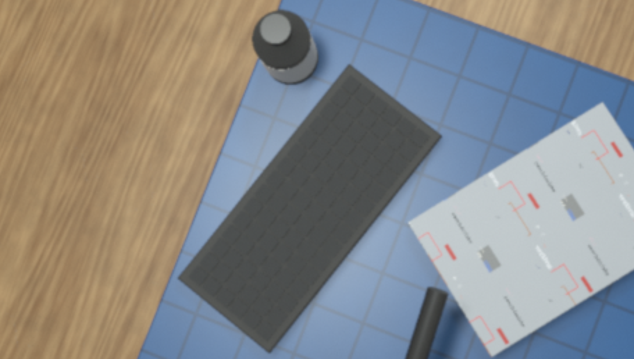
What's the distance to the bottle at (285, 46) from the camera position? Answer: It's 1.15 m away.
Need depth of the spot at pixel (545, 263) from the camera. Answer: Approximately 1.20 m.
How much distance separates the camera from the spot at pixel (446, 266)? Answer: About 1.21 m from the camera.
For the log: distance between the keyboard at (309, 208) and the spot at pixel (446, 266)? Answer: My estimate is 0.16 m.
